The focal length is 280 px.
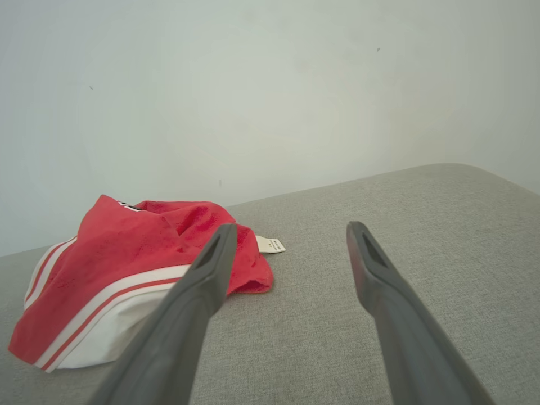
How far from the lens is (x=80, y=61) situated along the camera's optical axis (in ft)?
1.904

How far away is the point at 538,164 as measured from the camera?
0.608m

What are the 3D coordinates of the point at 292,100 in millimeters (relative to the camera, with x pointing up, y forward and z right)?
(212, 593, 51)

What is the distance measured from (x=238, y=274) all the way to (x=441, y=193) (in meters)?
0.299

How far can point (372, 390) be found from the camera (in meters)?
0.164

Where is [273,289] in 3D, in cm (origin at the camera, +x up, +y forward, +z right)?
(-8.4, 26.2, 0.4)

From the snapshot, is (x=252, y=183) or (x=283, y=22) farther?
(x=252, y=183)

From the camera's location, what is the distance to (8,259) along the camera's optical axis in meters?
0.500

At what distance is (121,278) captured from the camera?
0.766ft

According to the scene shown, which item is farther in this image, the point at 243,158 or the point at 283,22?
the point at 243,158

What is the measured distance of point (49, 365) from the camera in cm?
23.1

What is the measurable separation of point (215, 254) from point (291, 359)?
5.78 inches

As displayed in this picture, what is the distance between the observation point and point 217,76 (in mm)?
582

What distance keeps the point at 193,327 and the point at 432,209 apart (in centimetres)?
34.2

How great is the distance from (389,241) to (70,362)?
317 mm

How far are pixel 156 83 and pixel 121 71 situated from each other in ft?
0.218

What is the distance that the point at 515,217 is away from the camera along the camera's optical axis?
28.0 centimetres

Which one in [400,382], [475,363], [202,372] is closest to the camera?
[400,382]

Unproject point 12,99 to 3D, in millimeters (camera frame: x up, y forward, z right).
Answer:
(208, 610, -523)

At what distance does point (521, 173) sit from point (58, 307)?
0.908 m

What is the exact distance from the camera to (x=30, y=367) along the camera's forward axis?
0.251 metres

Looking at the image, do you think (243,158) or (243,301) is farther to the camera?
(243,158)

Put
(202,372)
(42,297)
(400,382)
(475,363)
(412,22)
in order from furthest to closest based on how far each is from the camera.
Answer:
(412,22) > (42,297) > (202,372) > (475,363) > (400,382)
